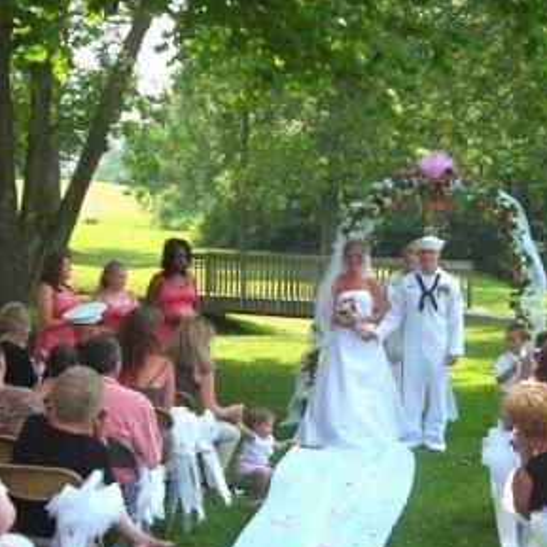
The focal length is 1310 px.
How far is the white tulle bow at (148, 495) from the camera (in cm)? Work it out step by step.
Edges: (151, 467), (149, 526)
Actual size ≈ 34.5 cm
Size in the image = sqrt((151 - 149)^2 + (526 - 467)^2) = 59 px
Distance from the camera = focal length * actual size / size in the image = 1310 * 34.5 / 59 = 766.0 cm
